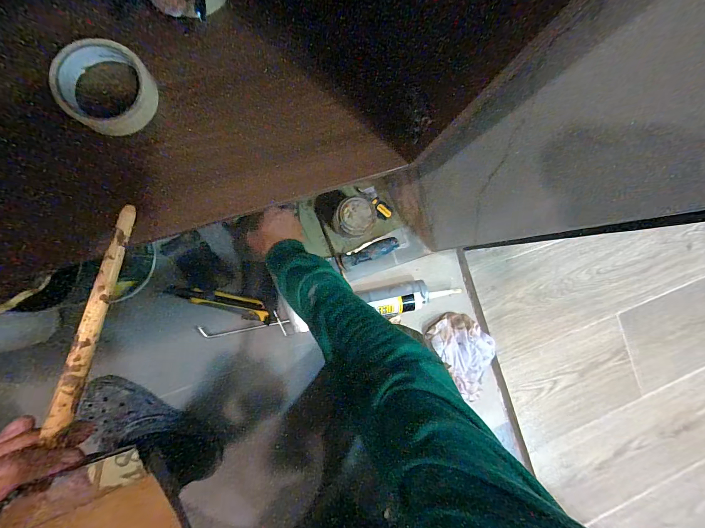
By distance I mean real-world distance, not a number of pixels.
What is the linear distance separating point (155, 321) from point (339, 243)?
37.4 cm

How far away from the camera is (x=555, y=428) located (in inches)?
27.85

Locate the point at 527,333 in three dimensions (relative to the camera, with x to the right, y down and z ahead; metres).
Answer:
(0.393, 0.155, 0.708)

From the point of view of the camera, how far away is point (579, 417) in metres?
0.729

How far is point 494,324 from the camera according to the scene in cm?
68.5

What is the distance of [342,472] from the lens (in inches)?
16.44

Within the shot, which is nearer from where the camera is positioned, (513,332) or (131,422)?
(131,422)

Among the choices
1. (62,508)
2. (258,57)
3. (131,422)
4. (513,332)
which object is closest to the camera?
(62,508)

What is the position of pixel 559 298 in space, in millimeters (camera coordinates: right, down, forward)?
(472, 78, 719)

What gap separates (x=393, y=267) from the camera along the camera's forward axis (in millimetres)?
664

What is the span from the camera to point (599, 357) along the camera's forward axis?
2.399 feet

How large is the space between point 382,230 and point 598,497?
2.592ft

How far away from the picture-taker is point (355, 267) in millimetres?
634

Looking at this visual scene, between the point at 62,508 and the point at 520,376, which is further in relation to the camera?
the point at 520,376

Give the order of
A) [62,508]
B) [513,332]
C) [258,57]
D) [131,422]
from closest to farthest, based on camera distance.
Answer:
[62,508] → [258,57] → [131,422] → [513,332]

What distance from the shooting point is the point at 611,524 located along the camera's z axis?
73.8cm

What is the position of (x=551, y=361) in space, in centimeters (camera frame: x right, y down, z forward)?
(45.3, 22.3, 72.2)

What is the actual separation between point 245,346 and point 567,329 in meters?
0.716

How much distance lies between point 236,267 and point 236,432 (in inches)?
12.13

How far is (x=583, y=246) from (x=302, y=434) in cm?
72.1

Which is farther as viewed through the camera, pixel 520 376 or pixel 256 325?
pixel 520 376

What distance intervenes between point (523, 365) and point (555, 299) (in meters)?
0.165

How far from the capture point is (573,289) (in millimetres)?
723
